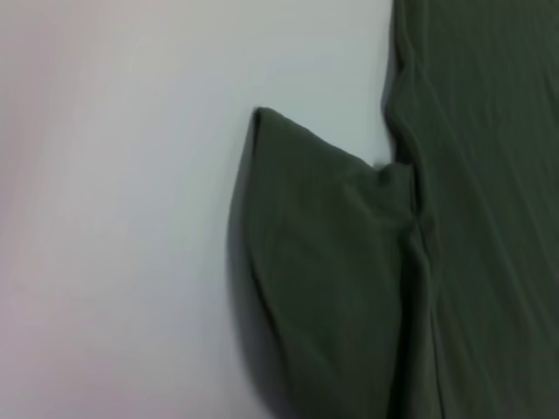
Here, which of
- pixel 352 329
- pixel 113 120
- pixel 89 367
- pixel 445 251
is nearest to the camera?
pixel 89 367

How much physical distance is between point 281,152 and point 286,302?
0.201 ft

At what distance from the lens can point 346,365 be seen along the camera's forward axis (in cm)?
20.8

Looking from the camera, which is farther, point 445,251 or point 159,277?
point 445,251

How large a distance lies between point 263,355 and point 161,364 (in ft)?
0.131

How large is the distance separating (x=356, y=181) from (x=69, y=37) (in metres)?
0.134

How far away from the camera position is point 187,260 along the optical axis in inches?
6.93

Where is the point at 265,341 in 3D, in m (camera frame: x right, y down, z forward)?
(-0.003, 0.045, 0.188)

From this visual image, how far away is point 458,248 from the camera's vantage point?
11.20 inches

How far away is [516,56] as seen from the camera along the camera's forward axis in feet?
1.425

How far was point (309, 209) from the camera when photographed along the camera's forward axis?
220mm

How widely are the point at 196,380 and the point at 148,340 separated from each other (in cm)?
2.0

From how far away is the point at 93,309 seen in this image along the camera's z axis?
15.1 centimetres

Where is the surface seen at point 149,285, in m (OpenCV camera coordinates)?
(-0.038, 0.022, 0.165)

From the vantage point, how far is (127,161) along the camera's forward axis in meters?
0.171

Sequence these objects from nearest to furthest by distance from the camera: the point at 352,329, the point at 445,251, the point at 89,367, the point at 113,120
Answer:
1. the point at 89,367
2. the point at 113,120
3. the point at 352,329
4. the point at 445,251

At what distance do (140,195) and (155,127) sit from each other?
0.026 meters

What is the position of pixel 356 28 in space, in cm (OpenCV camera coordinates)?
(4.5, -10.1, 29.1)

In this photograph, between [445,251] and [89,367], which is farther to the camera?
[445,251]

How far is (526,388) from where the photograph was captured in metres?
0.294

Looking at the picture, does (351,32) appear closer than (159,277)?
No

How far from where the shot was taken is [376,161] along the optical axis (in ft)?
0.881

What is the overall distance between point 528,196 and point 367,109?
0.542 feet
